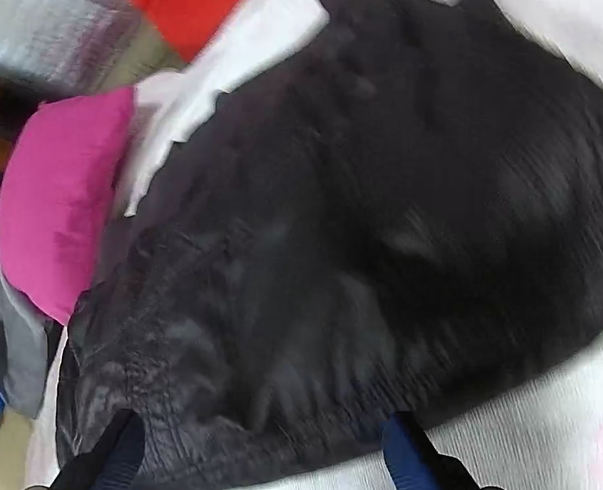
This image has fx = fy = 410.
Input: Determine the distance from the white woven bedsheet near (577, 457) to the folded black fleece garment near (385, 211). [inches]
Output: Approx. 4.6 inches
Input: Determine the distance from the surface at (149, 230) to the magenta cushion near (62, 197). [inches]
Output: Approx. 12.2 inches
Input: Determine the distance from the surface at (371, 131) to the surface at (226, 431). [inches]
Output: Approx. 5.6 inches
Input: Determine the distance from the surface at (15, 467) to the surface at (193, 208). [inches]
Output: Approx. 31.1 inches
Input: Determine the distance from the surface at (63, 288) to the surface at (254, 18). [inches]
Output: Approx. 19.0 inches
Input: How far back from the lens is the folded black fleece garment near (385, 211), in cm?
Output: Approx. 14.4 centimetres
